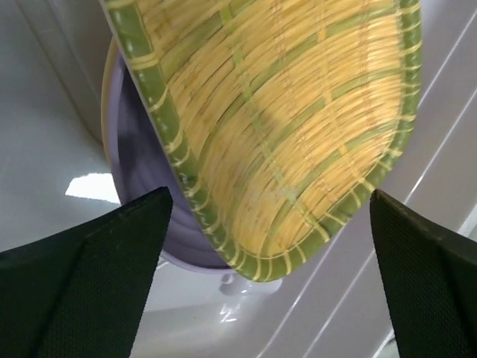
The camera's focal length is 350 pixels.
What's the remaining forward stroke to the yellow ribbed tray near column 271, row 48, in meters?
approx. 0.059 meters
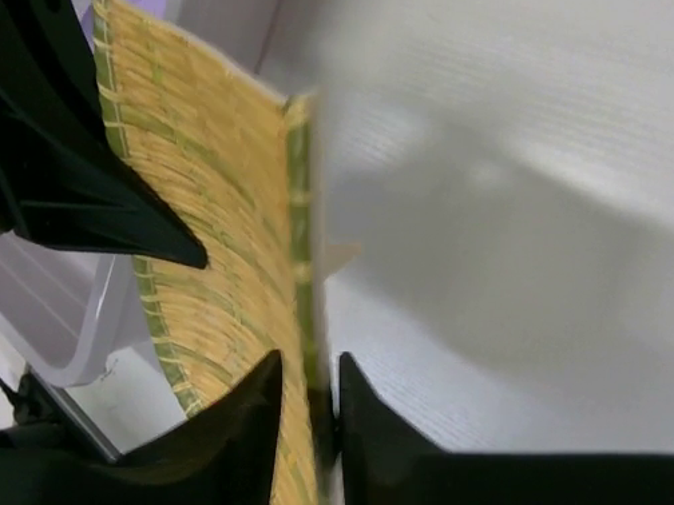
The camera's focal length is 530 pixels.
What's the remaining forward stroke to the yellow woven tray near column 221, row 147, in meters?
approx. 0.063 meters
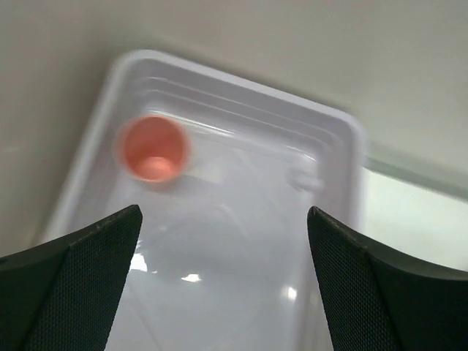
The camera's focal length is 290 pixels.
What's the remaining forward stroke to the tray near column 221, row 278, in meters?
approx. 0.084 meters
